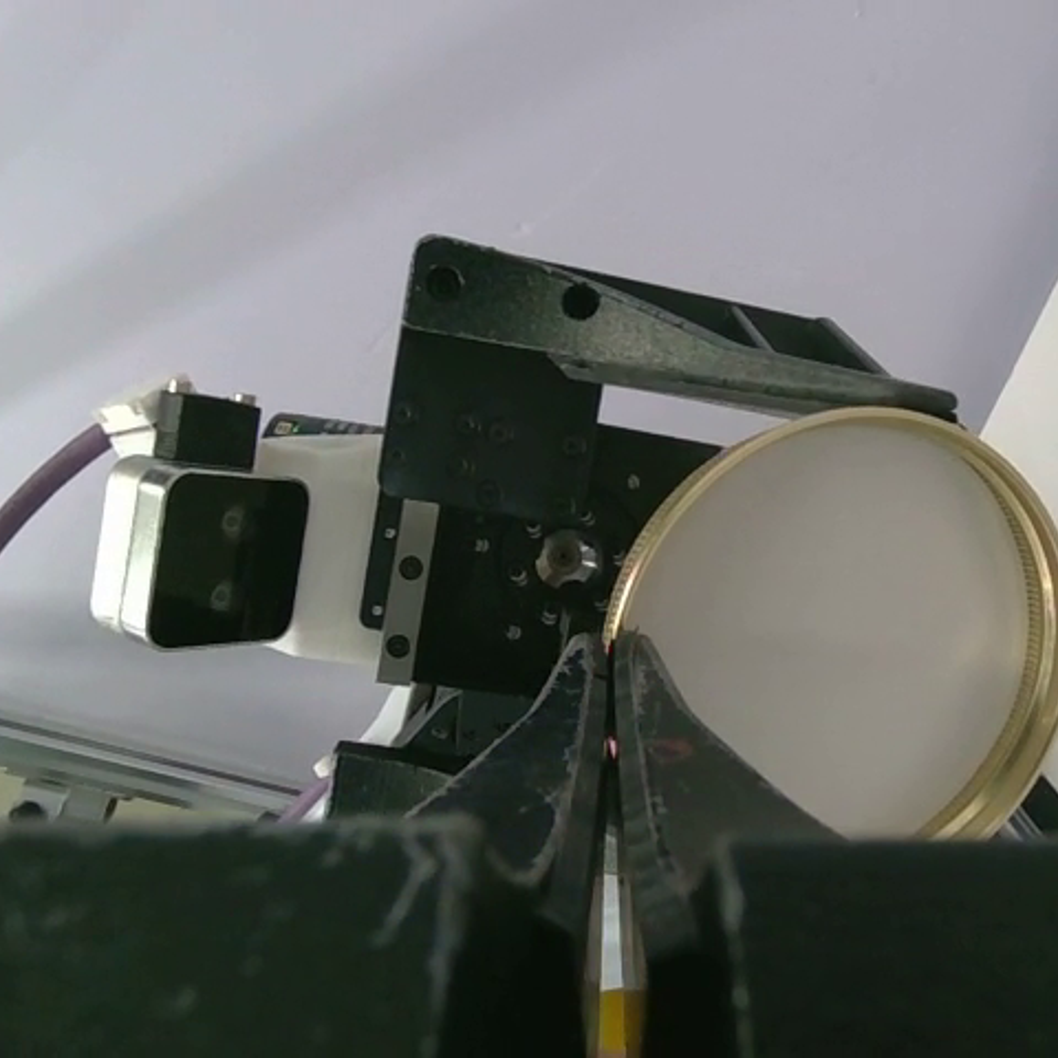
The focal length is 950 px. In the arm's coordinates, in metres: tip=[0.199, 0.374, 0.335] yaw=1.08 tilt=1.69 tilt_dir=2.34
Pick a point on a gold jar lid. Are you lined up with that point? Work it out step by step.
Gold jar lid: pixel (845, 589)
Going straight down, the gripper lands at: (1026, 770)
Gap right in the picture ~ 0.014 m, ignoring height (the point only appears left of the landing spot because of the viewpoint)
Gap up in the picture ~ 0.016 m
Picture right, in the arm's axes = (cos(yaw), sin(yaw)) = (cos(1.08), sin(1.08)) = (0.471, 0.882)
Picture up, in the arm's axes = (-sin(yaw), cos(yaw)) = (-0.882, 0.471)
Move = gap right * picture right + gap up * picture up = 0.014 * (0.471, 0.882) + 0.016 * (-0.882, 0.471) = (-0.008, 0.020) m
Goal = tip + move = (0.199, 0.374) + (-0.008, 0.020) = (0.191, 0.394) m
Length of the move = sqrt((-0.008)**2 + 0.020**2) = 0.022 m
Lined up (within 0.02 m)? 0.022 >= 0.02, so no
